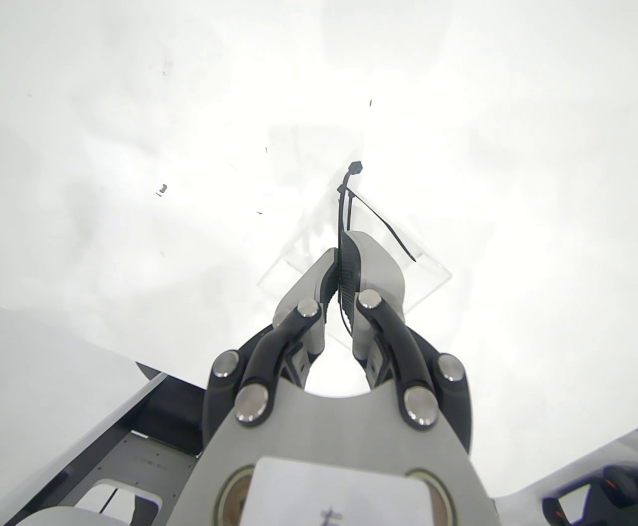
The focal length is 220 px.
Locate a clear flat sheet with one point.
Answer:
(427, 278)

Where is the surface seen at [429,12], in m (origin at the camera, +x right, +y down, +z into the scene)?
(0.052, -0.133, 0.126)

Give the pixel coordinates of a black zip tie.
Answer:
[342,214]

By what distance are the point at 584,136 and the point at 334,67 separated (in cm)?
16.6

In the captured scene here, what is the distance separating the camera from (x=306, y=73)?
0.464 ft

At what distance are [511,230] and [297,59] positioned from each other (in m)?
0.19

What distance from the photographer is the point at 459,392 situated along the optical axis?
0.06 meters

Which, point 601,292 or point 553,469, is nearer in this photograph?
point 601,292

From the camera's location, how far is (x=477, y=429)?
10.00 inches

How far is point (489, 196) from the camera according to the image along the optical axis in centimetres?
16.1

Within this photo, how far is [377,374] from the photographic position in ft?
0.26

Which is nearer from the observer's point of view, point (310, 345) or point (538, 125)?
point (310, 345)

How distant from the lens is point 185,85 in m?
0.15

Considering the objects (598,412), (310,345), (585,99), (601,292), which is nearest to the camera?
(310,345)

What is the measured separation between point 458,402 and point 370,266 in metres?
0.06

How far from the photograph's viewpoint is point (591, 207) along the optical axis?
0.16m

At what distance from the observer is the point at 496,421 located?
0.25 metres

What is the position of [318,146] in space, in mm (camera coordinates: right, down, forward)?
(-14, -71, 157)

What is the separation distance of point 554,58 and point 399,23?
92 mm
